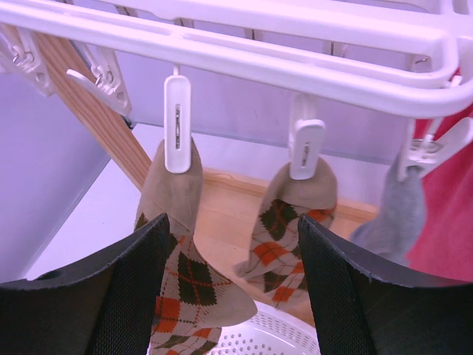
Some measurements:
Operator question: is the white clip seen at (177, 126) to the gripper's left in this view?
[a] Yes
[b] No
[a] Yes
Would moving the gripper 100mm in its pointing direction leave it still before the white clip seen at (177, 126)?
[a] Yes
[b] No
[b] No
